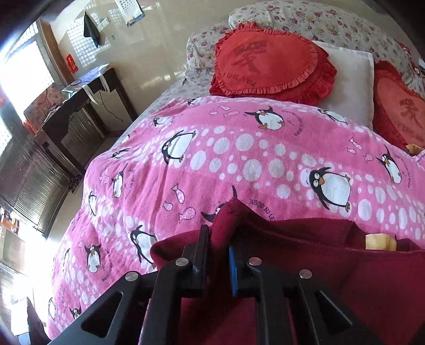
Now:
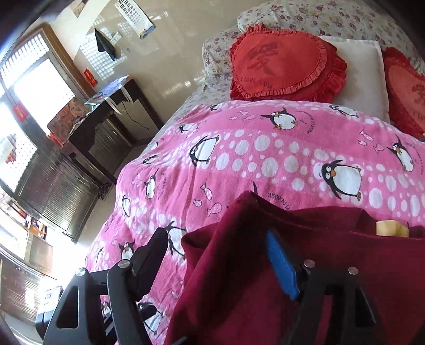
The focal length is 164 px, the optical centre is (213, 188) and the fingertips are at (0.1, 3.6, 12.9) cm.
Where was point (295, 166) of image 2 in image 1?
[281, 171]
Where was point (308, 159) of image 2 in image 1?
[295, 163]
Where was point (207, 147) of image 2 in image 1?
[182, 143]
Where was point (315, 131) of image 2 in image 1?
[303, 134]
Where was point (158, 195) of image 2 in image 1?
[126, 194]
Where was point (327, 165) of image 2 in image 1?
[316, 172]
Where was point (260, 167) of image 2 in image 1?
[241, 169]
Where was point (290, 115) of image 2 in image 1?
[277, 114]
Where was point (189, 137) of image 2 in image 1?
[163, 131]
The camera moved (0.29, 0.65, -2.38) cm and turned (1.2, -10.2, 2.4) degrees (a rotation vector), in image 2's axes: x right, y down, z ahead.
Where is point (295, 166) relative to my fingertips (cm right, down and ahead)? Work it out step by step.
Same point in image 1: (281, 171)
Lens distortion: too large to triangulate
Depth by eye ≈ 16.4 cm
Right of the camera ≈ 9.0 cm
Down from the camera ≈ -2.4 cm
Offset = (right, down, depth) − fingertips = (9.0, -2.4, 16.4) − (0.1, 3.6, 12.9) = (8.9, -6.0, 3.5) cm
Between the fingers? no
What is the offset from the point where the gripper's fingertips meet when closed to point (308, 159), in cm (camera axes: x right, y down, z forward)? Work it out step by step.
Same point in image 1: (295, 163)
Lens distortion: too large to triangulate
Depth by eye ≈ 16.2 cm
Right of the camera ≈ 10.7 cm
Down from the camera ≈ -3.3 cm
Offset = (right, down, depth) − fingertips = (10.7, -3.3, 16.2) − (0.1, 3.6, 12.9) = (10.6, -6.9, 3.3) cm
Between the fingers? no
